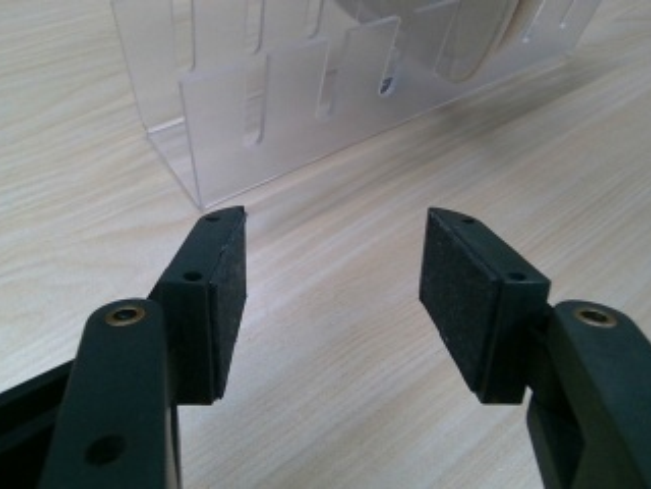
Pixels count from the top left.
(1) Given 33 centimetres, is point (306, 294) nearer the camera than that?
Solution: Yes.
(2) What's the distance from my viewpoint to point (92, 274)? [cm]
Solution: 17.7 centimetres.
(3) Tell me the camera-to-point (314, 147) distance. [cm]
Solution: 22.0 centimetres.
